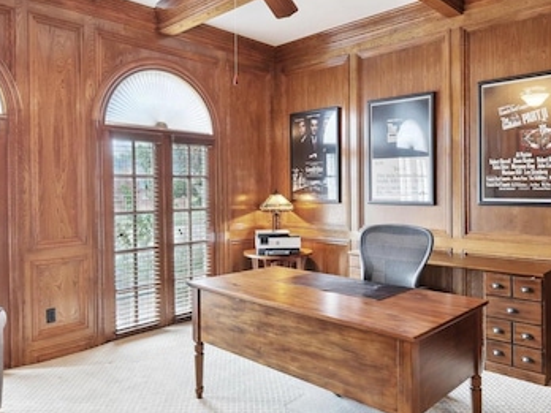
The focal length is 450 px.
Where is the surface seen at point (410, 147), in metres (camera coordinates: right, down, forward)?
(1.25, -0.54, 4.11)

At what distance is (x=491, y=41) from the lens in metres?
3.59

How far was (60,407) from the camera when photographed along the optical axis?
9.57 ft

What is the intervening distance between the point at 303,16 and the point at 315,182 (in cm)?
169

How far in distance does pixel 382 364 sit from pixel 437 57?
2977 mm

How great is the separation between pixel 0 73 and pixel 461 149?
144 inches

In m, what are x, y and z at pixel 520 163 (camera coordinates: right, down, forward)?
(1.91, -0.34, 3.46)

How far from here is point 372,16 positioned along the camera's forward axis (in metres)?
4.24

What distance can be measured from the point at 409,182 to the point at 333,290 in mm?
1886

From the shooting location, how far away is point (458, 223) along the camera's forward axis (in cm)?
383

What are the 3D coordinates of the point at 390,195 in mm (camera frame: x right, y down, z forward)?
(1104, -111, 4301)

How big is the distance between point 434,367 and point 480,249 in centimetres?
201

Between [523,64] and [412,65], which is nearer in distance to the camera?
[523,64]

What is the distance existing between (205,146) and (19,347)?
240 cm

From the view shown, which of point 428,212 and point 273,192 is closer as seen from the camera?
point 428,212

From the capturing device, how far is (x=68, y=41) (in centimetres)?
377

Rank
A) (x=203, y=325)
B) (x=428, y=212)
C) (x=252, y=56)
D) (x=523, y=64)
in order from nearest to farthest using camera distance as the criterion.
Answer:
(x=203, y=325)
(x=523, y=64)
(x=428, y=212)
(x=252, y=56)

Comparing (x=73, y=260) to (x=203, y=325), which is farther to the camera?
(x=73, y=260)

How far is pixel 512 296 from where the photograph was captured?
3.15 meters

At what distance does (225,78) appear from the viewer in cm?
488

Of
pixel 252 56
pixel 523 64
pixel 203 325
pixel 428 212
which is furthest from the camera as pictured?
pixel 252 56

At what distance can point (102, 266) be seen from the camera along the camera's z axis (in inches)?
159

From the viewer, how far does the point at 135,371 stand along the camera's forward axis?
3.45 metres
